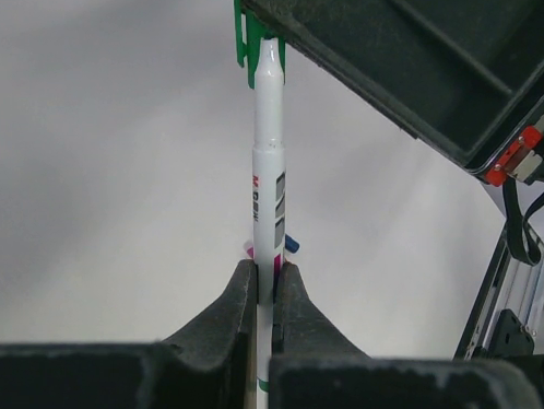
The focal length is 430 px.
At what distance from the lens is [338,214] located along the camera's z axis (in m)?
0.45

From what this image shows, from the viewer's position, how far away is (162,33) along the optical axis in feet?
1.34

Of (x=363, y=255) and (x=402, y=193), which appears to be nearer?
(x=363, y=255)

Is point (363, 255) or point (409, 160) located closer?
point (363, 255)

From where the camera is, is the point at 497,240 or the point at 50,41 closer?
the point at 50,41

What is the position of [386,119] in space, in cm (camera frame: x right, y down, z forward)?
(15.0, -11.1, 55.9)

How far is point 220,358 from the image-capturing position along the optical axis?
0.07 meters

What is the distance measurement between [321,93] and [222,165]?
179 mm

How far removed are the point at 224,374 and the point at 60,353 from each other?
0.079ft

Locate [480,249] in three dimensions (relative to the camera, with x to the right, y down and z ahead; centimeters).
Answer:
(29.0, 6.3, 57.9)

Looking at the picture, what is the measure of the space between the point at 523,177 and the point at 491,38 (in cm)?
4.3

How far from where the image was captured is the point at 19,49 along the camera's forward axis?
0.33m

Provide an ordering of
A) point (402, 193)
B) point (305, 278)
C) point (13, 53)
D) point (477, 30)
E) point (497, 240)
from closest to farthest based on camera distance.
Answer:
point (477, 30) < point (13, 53) < point (305, 278) < point (402, 193) < point (497, 240)

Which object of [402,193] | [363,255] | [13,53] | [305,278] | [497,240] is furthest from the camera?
[497,240]

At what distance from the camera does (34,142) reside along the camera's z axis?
0.31 m

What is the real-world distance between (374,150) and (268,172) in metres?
0.43

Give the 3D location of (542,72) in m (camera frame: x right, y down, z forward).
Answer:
(0.078, -0.038, 0.121)

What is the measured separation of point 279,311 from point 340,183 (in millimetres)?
380

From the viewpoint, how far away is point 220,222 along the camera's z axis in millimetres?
370

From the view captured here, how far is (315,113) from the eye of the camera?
1.595ft

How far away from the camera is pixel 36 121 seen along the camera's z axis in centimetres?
31.7

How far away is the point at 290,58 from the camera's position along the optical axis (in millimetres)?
494

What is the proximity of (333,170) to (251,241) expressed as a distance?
14.5cm
